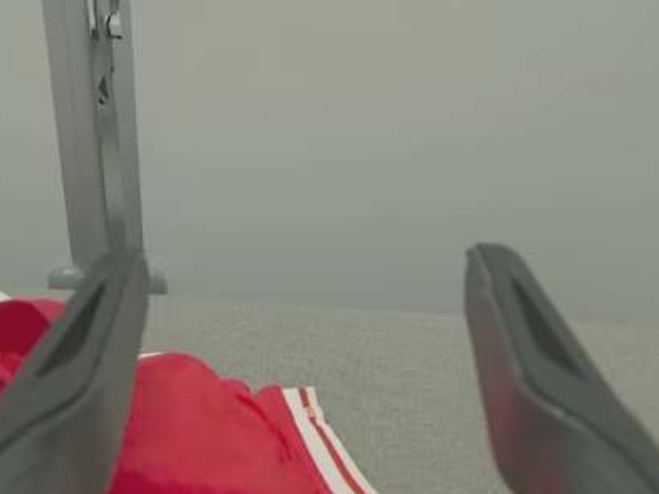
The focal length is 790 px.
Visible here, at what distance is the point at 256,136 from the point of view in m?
0.704

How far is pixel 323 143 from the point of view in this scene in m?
0.702

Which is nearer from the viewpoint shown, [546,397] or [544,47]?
[546,397]

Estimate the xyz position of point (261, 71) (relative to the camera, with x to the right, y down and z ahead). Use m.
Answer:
(-0.060, -0.153, 0.675)

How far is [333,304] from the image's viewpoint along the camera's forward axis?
77.9 centimetres

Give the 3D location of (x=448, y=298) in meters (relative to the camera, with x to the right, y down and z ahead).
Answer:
(0.111, 0.047, 0.764)

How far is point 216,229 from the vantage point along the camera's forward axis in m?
0.752

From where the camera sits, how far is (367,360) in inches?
16.71

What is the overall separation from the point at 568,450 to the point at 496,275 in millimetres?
25

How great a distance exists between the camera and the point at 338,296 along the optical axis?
774mm

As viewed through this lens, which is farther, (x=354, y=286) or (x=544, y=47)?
(x=354, y=286)

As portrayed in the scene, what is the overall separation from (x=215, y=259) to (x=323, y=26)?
0.253 meters

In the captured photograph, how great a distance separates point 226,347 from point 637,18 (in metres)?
0.438

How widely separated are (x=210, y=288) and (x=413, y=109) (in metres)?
0.268

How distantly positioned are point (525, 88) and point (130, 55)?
1.131 ft

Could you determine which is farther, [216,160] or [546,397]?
[216,160]

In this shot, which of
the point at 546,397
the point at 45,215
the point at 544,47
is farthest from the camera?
the point at 45,215

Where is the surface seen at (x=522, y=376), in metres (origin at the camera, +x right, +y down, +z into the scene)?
(0.019, 0.013, 0.084)

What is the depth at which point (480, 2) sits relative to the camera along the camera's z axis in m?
0.634

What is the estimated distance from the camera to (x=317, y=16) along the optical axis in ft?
2.131

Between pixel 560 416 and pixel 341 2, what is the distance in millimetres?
604

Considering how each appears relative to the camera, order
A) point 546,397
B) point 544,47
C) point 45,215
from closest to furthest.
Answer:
point 546,397 < point 544,47 < point 45,215

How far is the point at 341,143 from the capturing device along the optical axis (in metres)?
0.700
